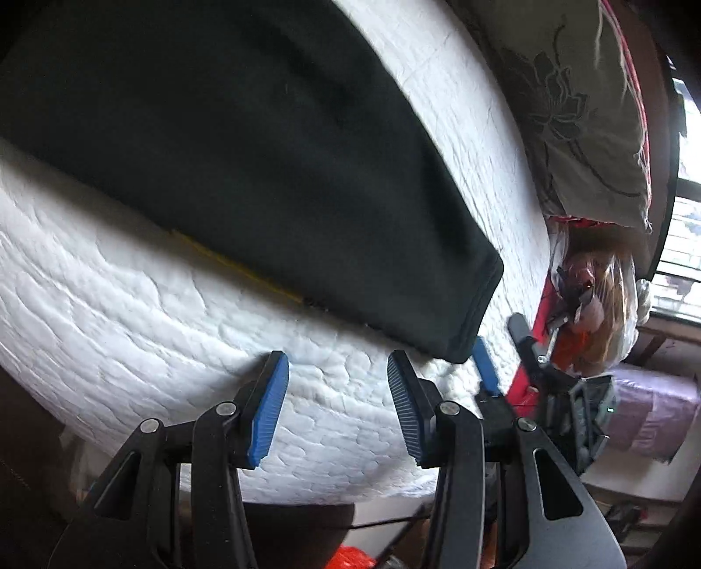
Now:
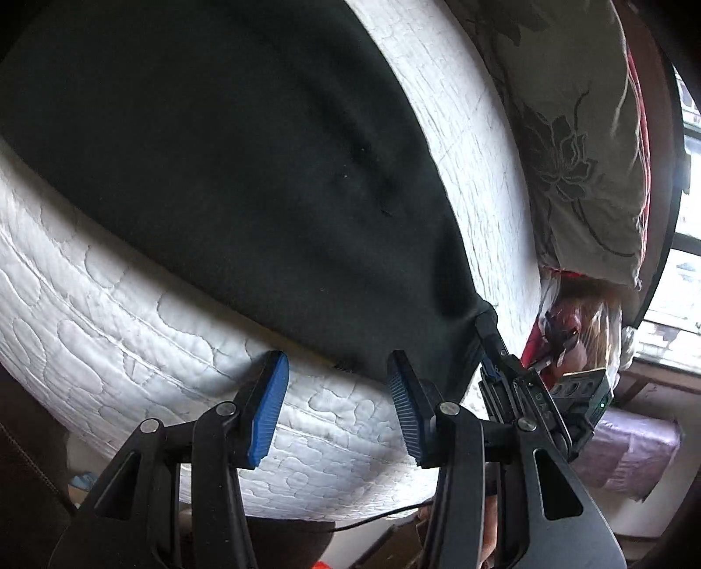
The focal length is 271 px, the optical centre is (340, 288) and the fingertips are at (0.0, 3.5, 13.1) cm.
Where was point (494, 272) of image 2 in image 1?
[494, 211]
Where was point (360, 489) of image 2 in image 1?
[372, 463]
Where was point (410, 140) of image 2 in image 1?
[358, 52]
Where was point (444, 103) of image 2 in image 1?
[404, 32]
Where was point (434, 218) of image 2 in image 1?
[404, 130]
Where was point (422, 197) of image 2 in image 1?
[383, 107]
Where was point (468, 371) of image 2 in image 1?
[474, 320]
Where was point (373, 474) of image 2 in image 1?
[384, 445]
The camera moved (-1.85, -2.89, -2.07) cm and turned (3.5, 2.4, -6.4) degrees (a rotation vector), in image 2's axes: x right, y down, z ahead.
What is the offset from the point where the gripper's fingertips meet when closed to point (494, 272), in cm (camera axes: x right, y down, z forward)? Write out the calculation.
Match in image 1: (494, 211)
Lens distortion: too large to triangulate
Depth ≈ 26.5 cm
Right of the camera ≈ 17.1 cm
Down from the camera ≈ -1.9 cm
From the fingertips = (right, down, depth) - fingertips = (17.1, -1.9, 26.5) - (0.0, 3.5, 13.1) = (17.1, -5.4, 13.4) cm
Between the fingers? no
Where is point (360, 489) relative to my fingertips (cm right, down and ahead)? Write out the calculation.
Match in image 1: (372, 463)
Lens distortion: too large to triangulate
Depth ≈ 21.3 cm
Right of the camera ≈ 2.0 cm
Down from the camera ≈ 19.8 cm
From the fingertips = (right, down, depth) - fingertips = (2.0, 19.8, 21.3) - (0.0, 3.5, 13.1) = (2.0, 16.3, 8.2) cm
Between the fingers? no
